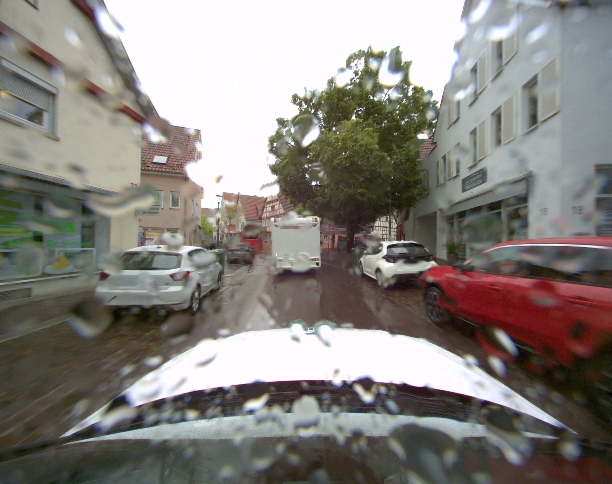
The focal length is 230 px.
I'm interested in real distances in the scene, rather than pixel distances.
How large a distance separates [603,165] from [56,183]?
527 inches

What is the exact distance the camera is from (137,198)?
7934 mm

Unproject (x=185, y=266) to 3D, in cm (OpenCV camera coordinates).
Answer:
(-258, 52, 473)

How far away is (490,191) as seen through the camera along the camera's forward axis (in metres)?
7.90

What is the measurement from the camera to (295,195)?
17079 millimetres

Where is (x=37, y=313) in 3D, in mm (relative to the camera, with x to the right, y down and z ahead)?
(-6521, 1715, 5466)

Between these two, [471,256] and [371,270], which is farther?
[371,270]

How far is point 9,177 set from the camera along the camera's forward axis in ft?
15.9

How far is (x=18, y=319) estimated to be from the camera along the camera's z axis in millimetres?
5220

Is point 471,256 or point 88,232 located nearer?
point 471,256

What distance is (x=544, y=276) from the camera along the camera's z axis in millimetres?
2457

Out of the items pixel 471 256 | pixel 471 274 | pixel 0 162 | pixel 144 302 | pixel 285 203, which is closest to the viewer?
pixel 471 274

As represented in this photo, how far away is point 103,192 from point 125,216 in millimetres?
1286

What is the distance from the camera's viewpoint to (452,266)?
347 cm

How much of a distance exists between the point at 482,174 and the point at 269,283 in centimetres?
906

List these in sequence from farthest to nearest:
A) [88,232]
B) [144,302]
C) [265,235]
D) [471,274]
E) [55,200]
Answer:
[265,235] → [88,232] → [55,200] → [144,302] → [471,274]

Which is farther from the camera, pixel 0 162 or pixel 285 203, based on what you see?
pixel 285 203

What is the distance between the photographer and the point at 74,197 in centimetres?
610

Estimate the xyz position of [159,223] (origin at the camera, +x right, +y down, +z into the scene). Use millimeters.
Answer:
(-11295, -1278, 17163)

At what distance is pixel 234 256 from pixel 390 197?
10.4 metres

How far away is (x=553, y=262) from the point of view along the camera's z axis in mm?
2491

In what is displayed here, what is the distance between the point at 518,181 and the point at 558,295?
631 centimetres

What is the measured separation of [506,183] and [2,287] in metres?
13.2
